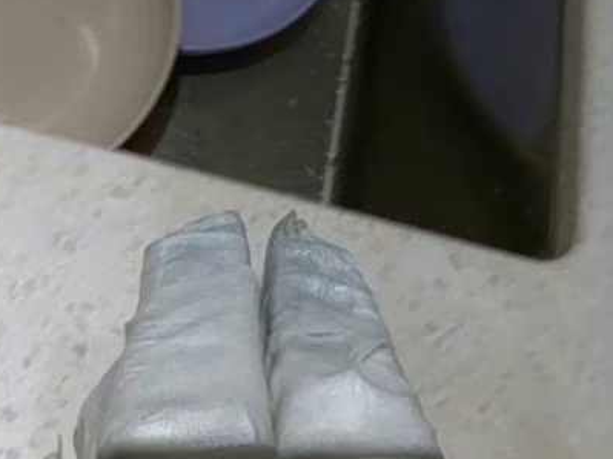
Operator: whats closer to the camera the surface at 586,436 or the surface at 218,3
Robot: The surface at 586,436.
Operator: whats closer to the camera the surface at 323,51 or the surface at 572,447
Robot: The surface at 572,447.
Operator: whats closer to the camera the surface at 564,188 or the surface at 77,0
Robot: The surface at 564,188.
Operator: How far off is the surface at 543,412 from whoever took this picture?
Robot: 27.1cm.
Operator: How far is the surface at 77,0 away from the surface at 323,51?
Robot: 14.7cm.
